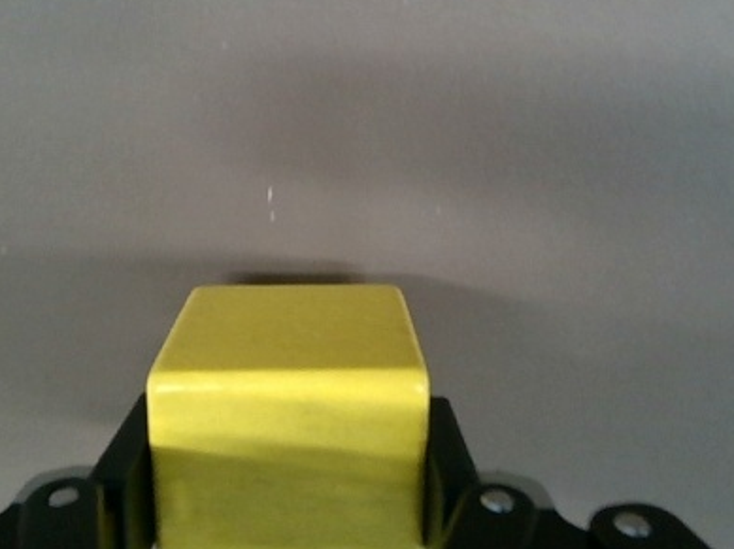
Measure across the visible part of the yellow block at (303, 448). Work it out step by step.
Real span ≈ 4.8 cm
Edges: (154, 451), (424, 446)
Span in pixels = √((424 - 154)² + (451 - 446)²) = 270 px
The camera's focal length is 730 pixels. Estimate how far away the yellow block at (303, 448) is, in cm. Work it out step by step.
Distance = focal length × real span / span in pixels = 730 × 4.8 / 270 = 13.0 cm
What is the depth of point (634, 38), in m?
0.172
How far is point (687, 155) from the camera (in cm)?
18.1
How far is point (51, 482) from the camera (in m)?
0.119
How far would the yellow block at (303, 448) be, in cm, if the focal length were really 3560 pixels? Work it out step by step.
Distance = focal length × real span / span in pixels = 3560 × 4.8 / 270 = 63.3 cm
